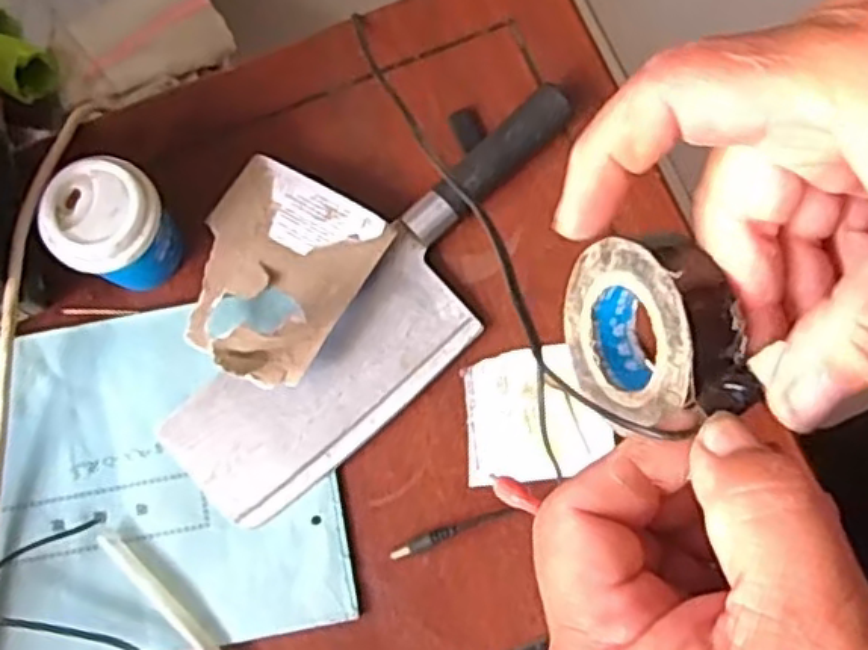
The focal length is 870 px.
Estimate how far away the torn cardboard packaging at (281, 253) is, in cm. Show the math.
Opposite edges: (341, 194), (223, 370)
Physical size ≈ 11.6 cm
Apparent size = √((341 − 223)² + (370 − 194)²) = 212 px
Distance = focal length × physical size / apparent size = 870 × 11.6 / 212 = 47.6 cm
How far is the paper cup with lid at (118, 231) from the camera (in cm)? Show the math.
Opposite edges: (37, 230), (178, 231)
Physical size ≈ 7.8 cm
Apparent size = √((178 − 37)² + (231 − 230)²) = 141 px
Distance = focal length × physical size / apparent size = 870 × 7.8 / 141 = 48.1 cm
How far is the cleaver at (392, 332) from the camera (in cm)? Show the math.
Opposite edges: (559, 88), (227, 517)
Physical size ≈ 31.0 cm
Apparent size = √((559 − 227)² + (517 − 88)²) = 542 px
Distance = focal length × physical size / apparent size = 870 × 31.0 / 542 = 49.8 cm
